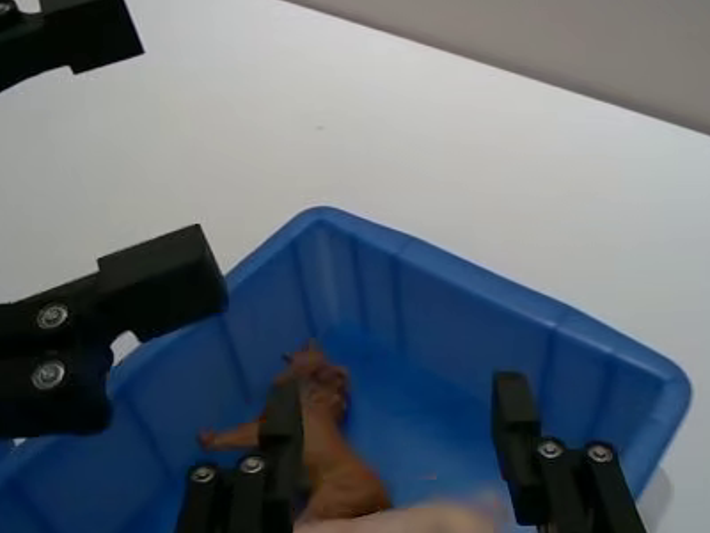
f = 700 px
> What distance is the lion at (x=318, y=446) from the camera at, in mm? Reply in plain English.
The lion at (x=318, y=446) sits 287 millimetres from the camera.
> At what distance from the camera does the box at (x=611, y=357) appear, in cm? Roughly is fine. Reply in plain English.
The box at (x=611, y=357) lies at roughly 25 centimetres from the camera.
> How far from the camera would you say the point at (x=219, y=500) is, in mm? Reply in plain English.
The point at (x=219, y=500) sits 145 millimetres from the camera.
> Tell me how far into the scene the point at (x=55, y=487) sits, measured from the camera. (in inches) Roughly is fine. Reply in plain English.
The point at (x=55, y=487) lies at roughly 10 inches from the camera.
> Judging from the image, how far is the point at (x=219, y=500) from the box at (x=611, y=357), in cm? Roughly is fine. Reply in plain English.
In the real scene, the point at (x=219, y=500) and the box at (x=611, y=357) are separated by 16 centimetres, point to point.
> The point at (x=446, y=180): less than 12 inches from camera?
no
